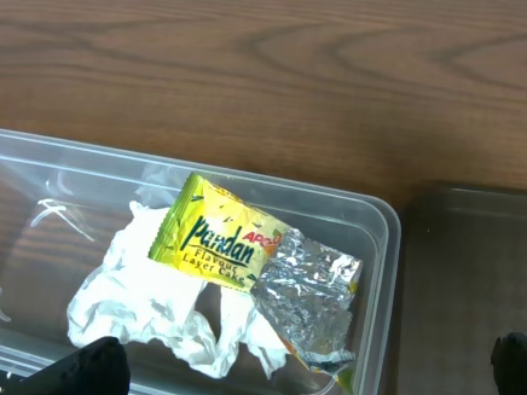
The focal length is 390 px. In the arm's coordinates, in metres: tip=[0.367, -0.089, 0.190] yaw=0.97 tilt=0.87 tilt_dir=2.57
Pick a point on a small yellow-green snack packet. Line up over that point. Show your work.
Small yellow-green snack packet: at (216, 240)
Where the gripper would land: (315, 379)
Error right in the image ≈ -0.060 m
Error up in the image ≈ 0.077 m
Image right, in the arm's axes = (cos(yaw), sin(yaw)) = (cos(0.97), sin(0.97)) = (0.565, 0.825)
Image up, in the arm's axes = (-sin(yaw), cos(yaw)) = (-0.825, 0.565)
Move = error right * image right + error up * image up = -0.060 * (0.565, 0.825) + 0.077 * (-0.825, 0.565) = (-0.097, -0.006) m
New position = tip + move = (0.367, -0.089) + (-0.097, -0.006) = (0.270, -0.095) m
Length of the move = sqrt((-0.097)^2 + (-0.006)^2) = 0.097 m
Already lined up (within 0.02 m)? 0.097 >= 0.02, so no
